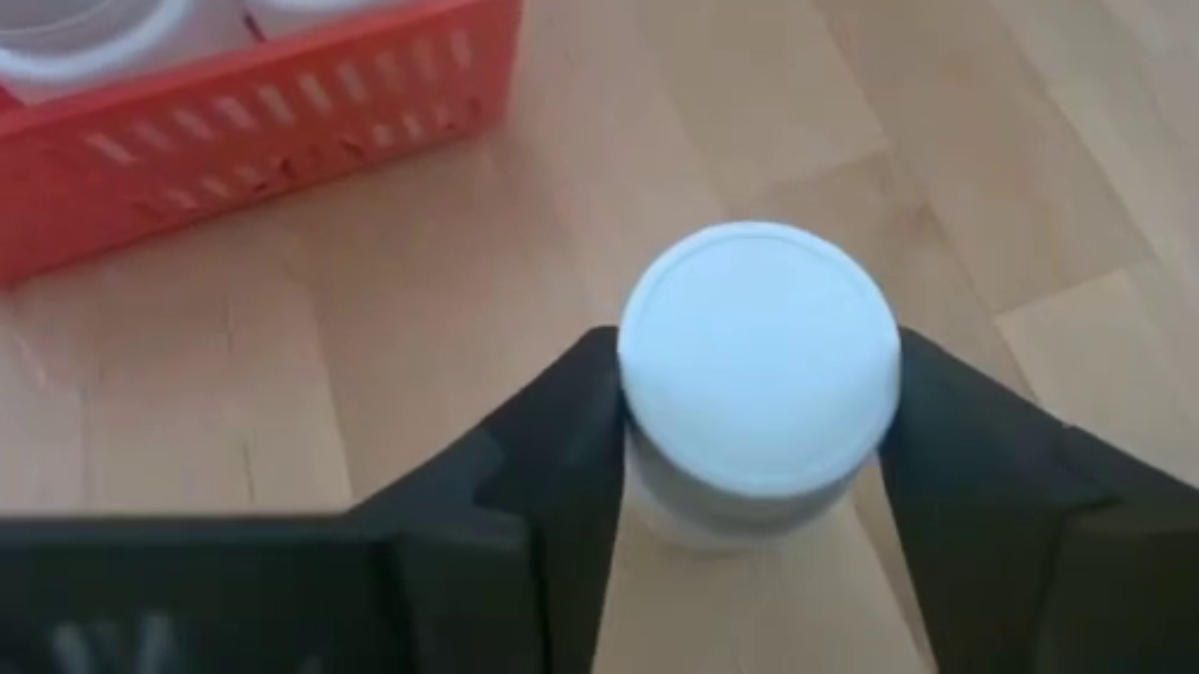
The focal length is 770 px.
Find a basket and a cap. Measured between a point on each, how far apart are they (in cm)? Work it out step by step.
Basket: at (62, 178), depth ≈ 13.9 cm
Cap: at (760, 334), depth ≈ 10.3 cm
Offset in the image plane ≈ 12.6 cm
Depth offset = 13.9 - 10.3 = 3.6 cm
Distance = √(offset in the image plane² + depth offset²) = √(12.6² + 3.6²) = 13.1 cm
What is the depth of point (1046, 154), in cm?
19.5
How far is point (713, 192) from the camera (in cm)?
18.5
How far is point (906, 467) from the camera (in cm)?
8.9
